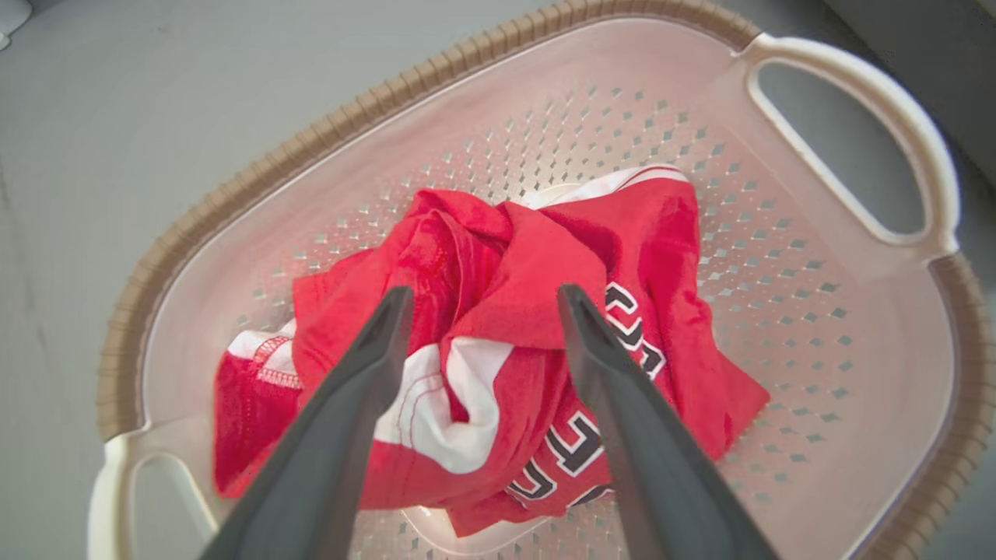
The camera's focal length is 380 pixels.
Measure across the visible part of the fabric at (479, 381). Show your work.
Real span ~ 17.6 cm
Endpoints: (440, 192), (508, 520)
Span in pixels = sqrt((508 - 440)**2 + (520 - 192)**2) = 335 px
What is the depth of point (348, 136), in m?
0.156
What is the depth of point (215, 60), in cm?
33.9
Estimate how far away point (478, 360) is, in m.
0.141
